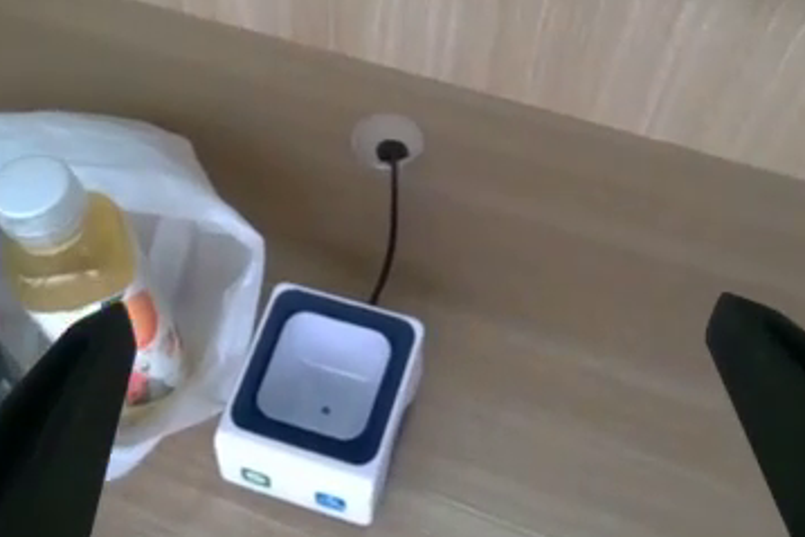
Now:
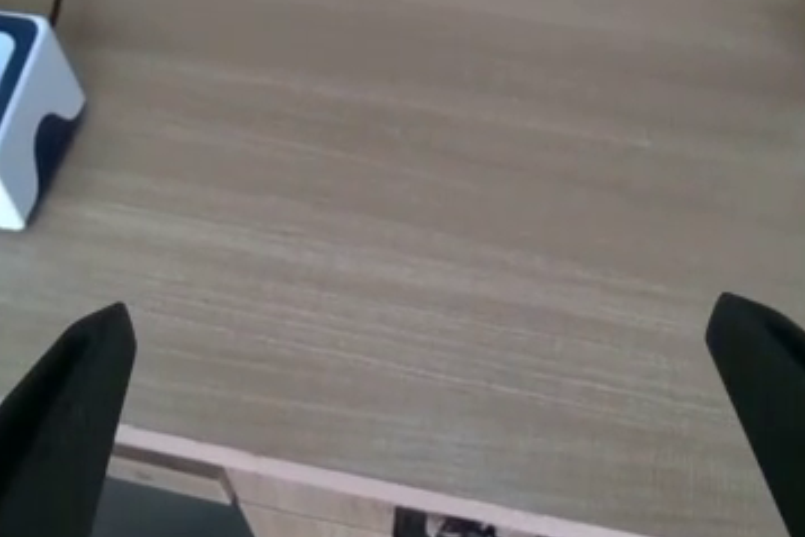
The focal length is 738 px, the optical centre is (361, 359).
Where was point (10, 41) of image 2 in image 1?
[386, 344]
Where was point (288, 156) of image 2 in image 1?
[626, 464]
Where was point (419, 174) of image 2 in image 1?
[763, 504]
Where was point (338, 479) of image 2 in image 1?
out of view
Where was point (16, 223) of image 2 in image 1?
[365, 519]
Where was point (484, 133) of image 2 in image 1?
out of view
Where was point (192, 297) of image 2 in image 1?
out of view
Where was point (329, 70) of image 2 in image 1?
[661, 360]
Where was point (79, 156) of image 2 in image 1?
[417, 436]
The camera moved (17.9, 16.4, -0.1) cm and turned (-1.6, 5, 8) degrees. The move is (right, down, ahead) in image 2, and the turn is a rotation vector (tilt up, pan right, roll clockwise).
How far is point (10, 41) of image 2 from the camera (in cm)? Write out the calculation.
Match in image 1: (386, 344)
Lens distortion: small
Corrected for the turn = (386, 344) rotated by (1.6, -5, -8) degrees = (318, 325)
Shift in x = 318 - 10 = 308 px
Pixels from centre = 318 - 361 = -43 px
Depth = (focal length · move right - pixels from centre · move ahead) / shift = (738 · 17.9 - (-43) · (-0.1)) / 308 = (13210.2 - 4.3) / 308 = 13205.9 / 308 = 42.9 cm
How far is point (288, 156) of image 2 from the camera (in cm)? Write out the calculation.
Match in image 1: (626, 464)
Lens distortion: small
Corrected for the turn = (626, 464) rotated by (1.6, -5, -8) degrees = (565, 408)
Shift in x = 565 - 288 = 277 px
Pixels from centre = 565 - 361 = 204 px
Depth = (focal length · move right - pixels from centre · move ahead) / shift = (738 · 17.9 - 204 · (-0.1)) / 277 = (13210.2 - (-20.4)) / 277 = 13230.6 / 277 = 47.8 cm
